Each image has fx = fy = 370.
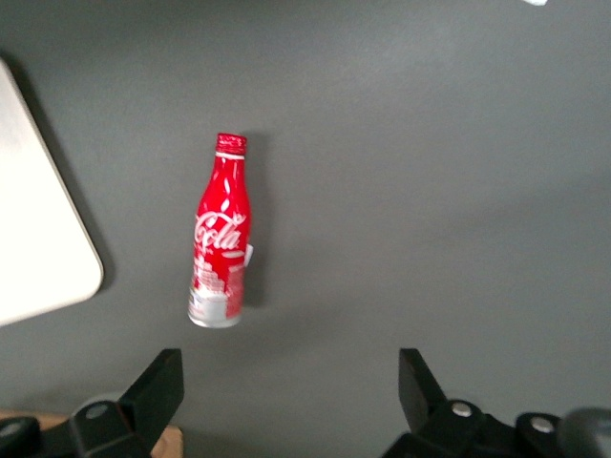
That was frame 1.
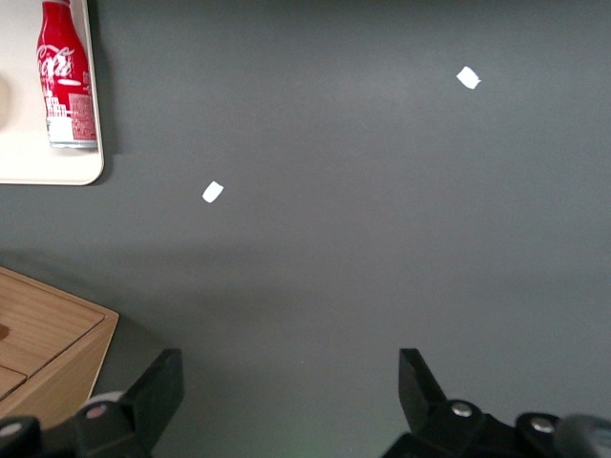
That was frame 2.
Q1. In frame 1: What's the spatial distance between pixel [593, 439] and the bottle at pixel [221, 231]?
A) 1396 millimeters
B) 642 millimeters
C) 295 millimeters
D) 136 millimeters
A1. C

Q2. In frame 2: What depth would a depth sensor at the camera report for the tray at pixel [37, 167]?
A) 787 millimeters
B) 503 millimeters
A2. B

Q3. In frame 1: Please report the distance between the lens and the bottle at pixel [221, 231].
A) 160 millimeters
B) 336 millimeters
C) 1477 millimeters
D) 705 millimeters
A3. B

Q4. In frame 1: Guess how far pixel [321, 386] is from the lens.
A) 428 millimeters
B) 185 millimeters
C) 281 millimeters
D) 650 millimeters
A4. A

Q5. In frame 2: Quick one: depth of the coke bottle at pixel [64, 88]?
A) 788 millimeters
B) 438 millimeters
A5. B

